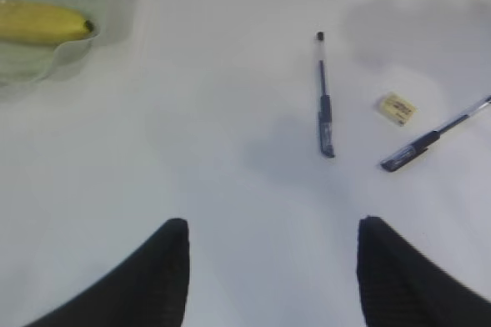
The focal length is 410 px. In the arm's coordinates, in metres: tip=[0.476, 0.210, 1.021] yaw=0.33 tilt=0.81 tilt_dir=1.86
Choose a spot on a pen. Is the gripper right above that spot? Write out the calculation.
Pen: at (408, 153)
Spot straight below the gripper: (257, 302)
Gap right in the picture ≈ 0.146 m
Gap up in the picture ≈ 0.136 m
Picture right, in the arm's axes = (cos(yaw), sin(yaw)) = (cos(0.33), sin(0.33)) = (0.946, 0.324)
Picture up, in the arm's axes = (-sin(yaw), cos(yaw)) = (-0.324, 0.946)
Move = gap right * picture right + gap up * picture up = 0.146 * (0.946, 0.324) + 0.136 * (-0.324, 0.946) = (0.094, 0.176) m
Goal = tip + move = (0.476, 0.210) + (0.094, 0.176) = (0.570, 0.386) m
Length of the move = sqrt(0.094^2 + 0.176^2) = 0.200 m
Lined up (within 0.02 m)? 0.200 >= 0.02, so no
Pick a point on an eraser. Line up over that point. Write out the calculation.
Eraser: at (398, 110)
Spot straight below the gripper: (257, 302)
Gap right in the picture ≈ 0.140 m
Gap up in the picture ≈ 0.181 m
Picture right, in the arm's axes = (cos(yaw), sin(yaw)) = (cos(0.33), sin(0.33)) = (0.946, 0.324)
Picture up, in the arm's axes = (-sin(yaw), cos(yaw)) = (-0.324, 0.946)
Move = gap right * picture right + gap up * picture up = 0.140 * (0.946, 0.324) + 0.181 * (-0.324, 0.946) = (0.074, 0.217) m
Goal = tip + move = (0.476, 0.210) + (0.074, 0.217) = (0.550, 0.427) m
Length of the move = sqrt(0.074^2 + 0.217^2) = 0.229 m
Lined up before moving (within 0.02 m)? 0.229 >= 0.02, so no
